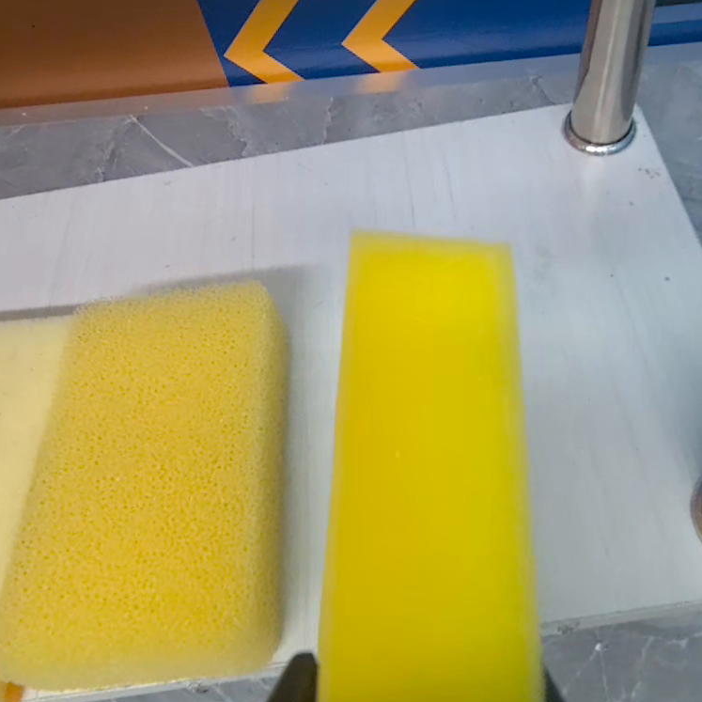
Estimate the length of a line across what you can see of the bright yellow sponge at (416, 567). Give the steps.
Physical size ≈ 2.5 cm
Opposite edges: (327, 567), (533, 567)
Size in the image = 533 - 327 = 206 px
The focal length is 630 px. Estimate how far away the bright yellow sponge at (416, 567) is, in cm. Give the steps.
Depth = focal length · physical size / size in the image = 630 · 2.5 / 206 = 7.6 cm
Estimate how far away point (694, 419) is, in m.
0.203
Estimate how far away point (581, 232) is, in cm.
24.7
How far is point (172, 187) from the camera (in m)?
0.285
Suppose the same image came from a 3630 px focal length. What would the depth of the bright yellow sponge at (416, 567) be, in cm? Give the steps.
Depth = focal length · physical size / size in the image = 3630 · 2.5 / 206 = 44.1 cm
